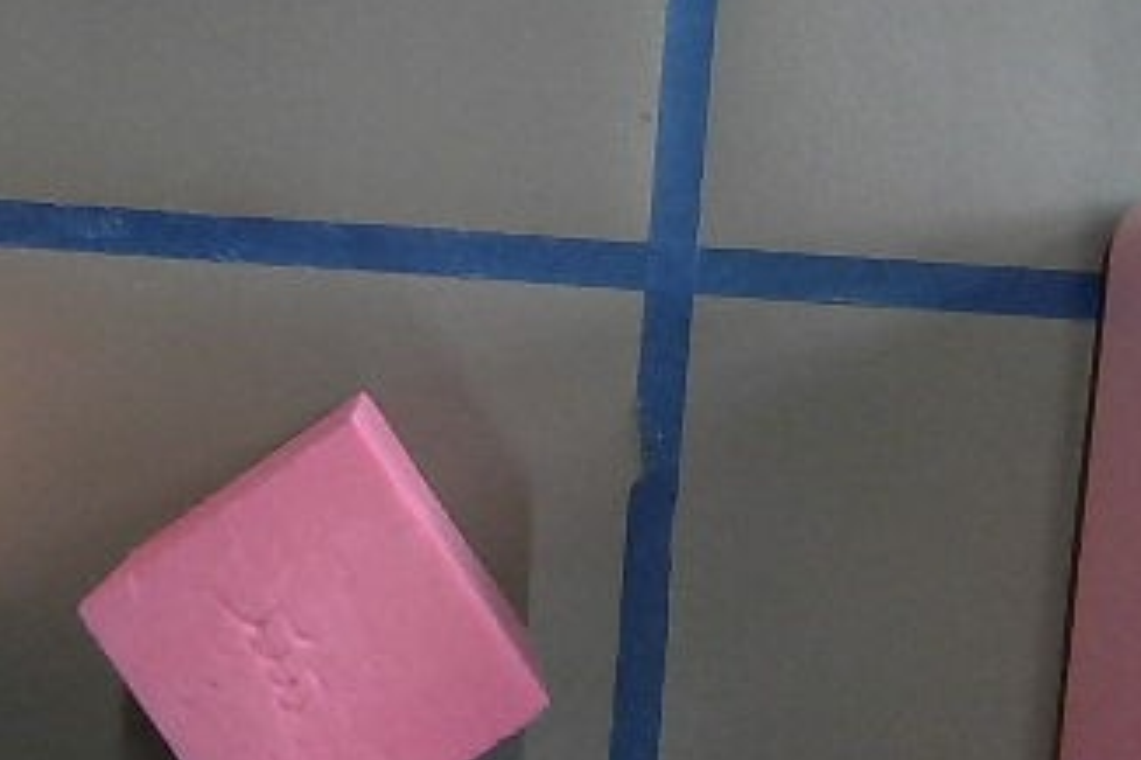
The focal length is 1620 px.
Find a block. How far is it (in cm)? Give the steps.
Pixel: (309, 632)
Edges: (170, 744), (463, 546)
Size in the image = sqrt((463 - 170)^2 + (744 - 546)^2) = 354 px
Real size ≈ 6.3 cm
Depth = focal length * real size / size in the image = 1620 * 6.3 / 354 = 28.8 cm
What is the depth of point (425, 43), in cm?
34.0
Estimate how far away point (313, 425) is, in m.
0.342
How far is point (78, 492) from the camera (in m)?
0.346
